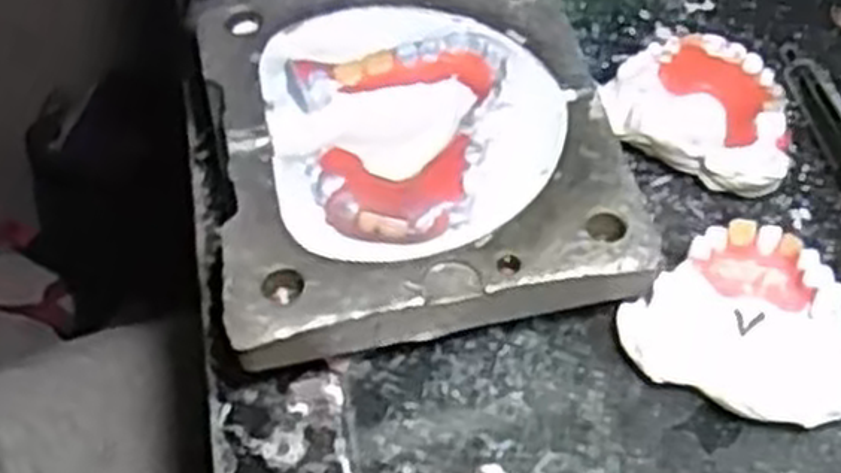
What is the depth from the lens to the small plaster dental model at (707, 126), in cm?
37.4
